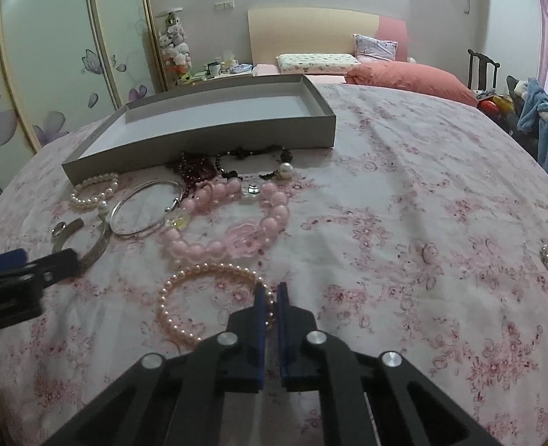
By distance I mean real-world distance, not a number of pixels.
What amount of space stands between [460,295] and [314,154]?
175mm

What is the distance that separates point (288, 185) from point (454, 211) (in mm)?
146

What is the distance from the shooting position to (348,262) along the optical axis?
142 mm

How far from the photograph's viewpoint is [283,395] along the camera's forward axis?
0.09 m

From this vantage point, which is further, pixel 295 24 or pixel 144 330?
pixel 295 24

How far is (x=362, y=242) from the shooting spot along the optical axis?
15.1cm

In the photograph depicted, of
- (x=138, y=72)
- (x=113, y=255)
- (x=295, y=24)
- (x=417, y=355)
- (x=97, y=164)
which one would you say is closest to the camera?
(x=417, y=355)

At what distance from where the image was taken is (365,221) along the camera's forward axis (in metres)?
0.16

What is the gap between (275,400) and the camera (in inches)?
3.57

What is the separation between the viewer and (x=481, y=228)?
15.0cm

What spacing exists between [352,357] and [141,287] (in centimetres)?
13.1

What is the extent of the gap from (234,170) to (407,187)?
0.495 ft

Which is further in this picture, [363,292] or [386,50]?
[386,50]

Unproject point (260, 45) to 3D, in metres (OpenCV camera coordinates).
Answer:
(-0.112, -1.564, 1.730)

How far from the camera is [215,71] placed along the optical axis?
5.751ft

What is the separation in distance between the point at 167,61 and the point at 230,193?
2.23 metres

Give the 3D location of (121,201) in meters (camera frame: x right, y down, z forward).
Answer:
(-0.145, -0.022, 0.199)

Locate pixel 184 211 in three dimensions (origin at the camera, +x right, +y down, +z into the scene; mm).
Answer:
(-67, -9, 175)

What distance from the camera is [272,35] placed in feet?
5.48

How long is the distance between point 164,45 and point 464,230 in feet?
7.66

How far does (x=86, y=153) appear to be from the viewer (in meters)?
0.26

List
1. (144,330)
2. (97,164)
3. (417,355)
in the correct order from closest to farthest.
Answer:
(417,355)
(144,330)
(97,164)

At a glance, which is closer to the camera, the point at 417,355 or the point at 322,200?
the point at 417,355
